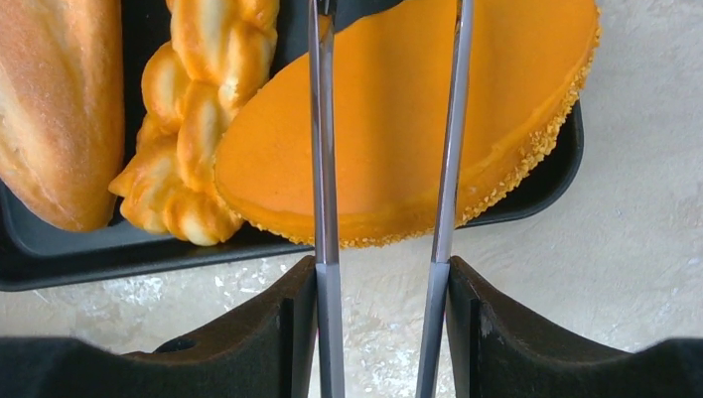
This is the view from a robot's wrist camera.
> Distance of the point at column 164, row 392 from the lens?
About 4.9 cm.
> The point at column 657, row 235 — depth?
About 21.7 cm.
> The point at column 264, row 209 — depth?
About 18.8 cm.
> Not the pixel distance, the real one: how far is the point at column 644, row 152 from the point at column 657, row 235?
About 4.6 cm.
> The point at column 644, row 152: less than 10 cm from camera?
No.
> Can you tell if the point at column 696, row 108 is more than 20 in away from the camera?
No.
